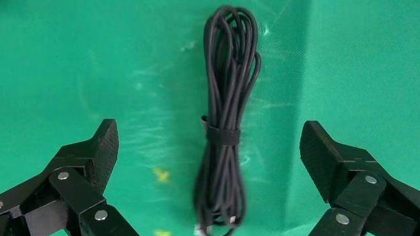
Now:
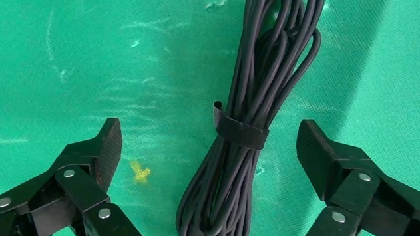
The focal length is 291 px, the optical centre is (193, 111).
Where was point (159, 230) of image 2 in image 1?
[183, 215]
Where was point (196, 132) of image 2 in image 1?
[194, 139]
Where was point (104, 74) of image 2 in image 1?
[122, 111]
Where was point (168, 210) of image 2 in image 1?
[186, 199]
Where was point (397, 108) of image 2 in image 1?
[338, 94]
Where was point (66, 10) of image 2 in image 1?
[88, 73]
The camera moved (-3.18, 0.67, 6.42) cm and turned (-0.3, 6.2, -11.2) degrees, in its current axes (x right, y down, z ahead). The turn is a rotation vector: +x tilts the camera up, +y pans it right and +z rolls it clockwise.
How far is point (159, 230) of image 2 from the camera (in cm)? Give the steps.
Match in image 1: (183, 215)
Lens distortion: small
With the camera's turn undone = (183, 215) rotated by (0.3, -6.2, 11.2) degrees = (131, 208)
Parallax in x = 131 - 159 = -28 px
Pixels from centre = 131 - 193 = -62 px
Depth = (focal length × move right - pixels from centre × move ahead) / parallax = (291 × (-3.18) - (-62) × 6.42) / (-28) = (-925.38 - (-398.04)) / (-28) = -527.34 / (-28) = 18.8 cm
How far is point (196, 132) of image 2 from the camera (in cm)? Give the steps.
Match in image 1: (194, 139)
Lens distortion: small
With the camera's turn undone = (194, 139) rotated by (0.3, -6.2, 11.2) degrees = (157, 134)
Parallax in x = 157 - 196 = -39 px
Pixels from centre = 157 - 193 = -36 px
Depth = (focal length × move right - pixels from centre × move ahead) / parallax = (291 × (-3.18) - (-36) × 6.42) / (-39) = (-925.38 - (-231.12)) / (-39) = -694.26 / (-39) = 17.8 cm
